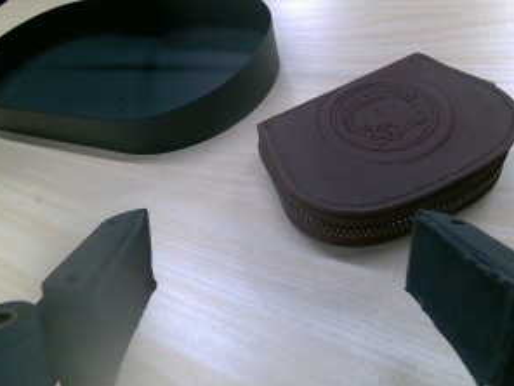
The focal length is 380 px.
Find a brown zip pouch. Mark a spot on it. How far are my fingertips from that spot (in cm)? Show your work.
Where the fingertips would meet: pixel (275, 230), depth ≈ 11.2 cm
Brown zip pouch: pixel (386, 150), depth ≈ 16.2 cm
Forward = object depth − fingertip depth = 16.2 − 11.2 = 5.0 cm
Right of the fingertips ≈ 5.1 cm
Down from the fingertips ≈ -3.1 cm
Straight-line distance = √(forward² + right² + down²) = √(5.0² + 5.1² + (-3.1)²) = 7.8 cm
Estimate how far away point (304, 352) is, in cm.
14.7
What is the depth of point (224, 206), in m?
0.202
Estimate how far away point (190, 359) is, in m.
0.156
